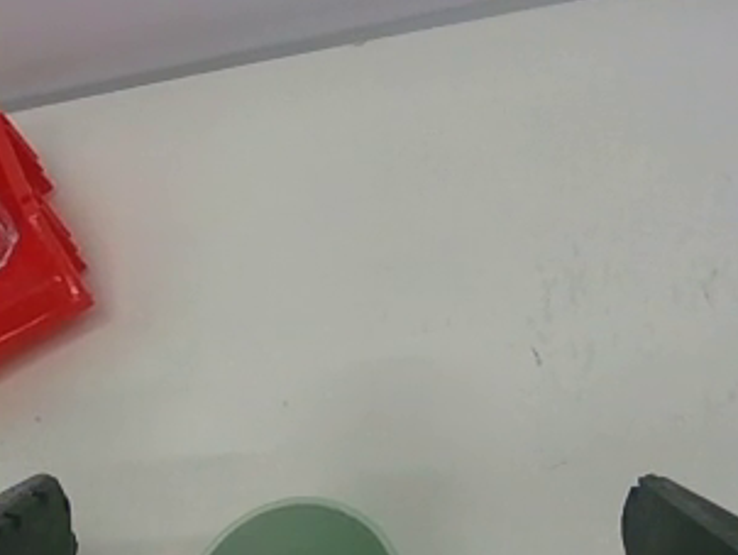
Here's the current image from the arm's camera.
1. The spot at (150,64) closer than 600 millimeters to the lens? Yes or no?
no
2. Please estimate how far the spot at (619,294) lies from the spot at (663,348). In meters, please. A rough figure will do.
0.04
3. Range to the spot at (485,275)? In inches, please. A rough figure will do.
23
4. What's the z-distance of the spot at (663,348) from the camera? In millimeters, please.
524
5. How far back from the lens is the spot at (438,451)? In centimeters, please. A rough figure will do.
52
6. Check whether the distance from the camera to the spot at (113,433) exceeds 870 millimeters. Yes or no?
no
